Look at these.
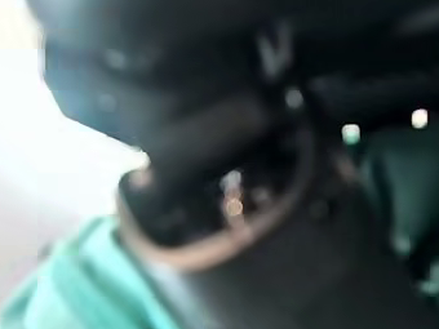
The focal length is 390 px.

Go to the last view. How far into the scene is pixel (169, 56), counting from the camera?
roughly 0.064 m

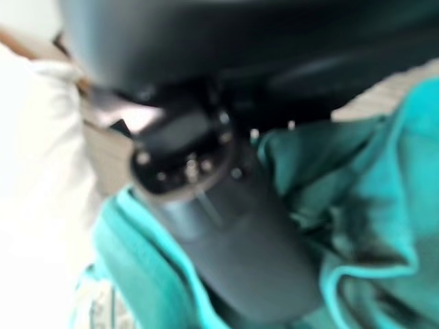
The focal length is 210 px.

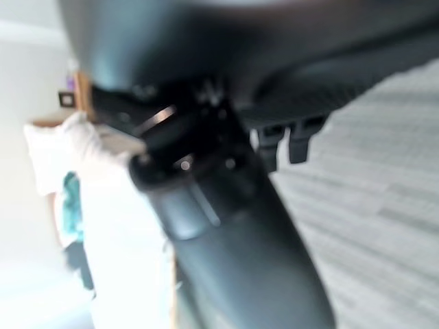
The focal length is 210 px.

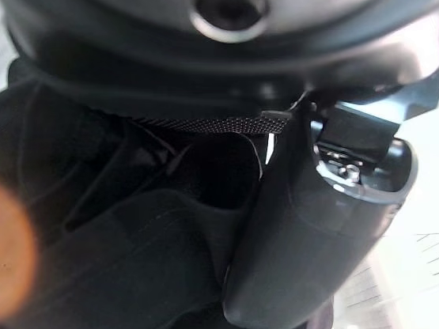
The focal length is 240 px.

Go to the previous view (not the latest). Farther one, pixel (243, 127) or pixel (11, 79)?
pixel (11, 79)

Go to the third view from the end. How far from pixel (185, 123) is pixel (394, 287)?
roughly 0.095 m

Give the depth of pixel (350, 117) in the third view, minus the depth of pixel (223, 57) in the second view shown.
0.561 m

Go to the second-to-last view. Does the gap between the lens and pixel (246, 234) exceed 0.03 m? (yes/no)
yes

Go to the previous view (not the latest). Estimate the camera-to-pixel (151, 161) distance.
roughly 0.065 m

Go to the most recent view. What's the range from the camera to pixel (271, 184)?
roughly 0.066 m

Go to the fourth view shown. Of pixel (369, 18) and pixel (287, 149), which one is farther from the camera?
pixel (287, 149)

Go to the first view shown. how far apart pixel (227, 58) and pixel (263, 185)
roughly 0.021 m

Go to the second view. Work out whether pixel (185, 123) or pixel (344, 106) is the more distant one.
pixel (344, 106)

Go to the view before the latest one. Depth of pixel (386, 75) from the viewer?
roughly 0.068 m

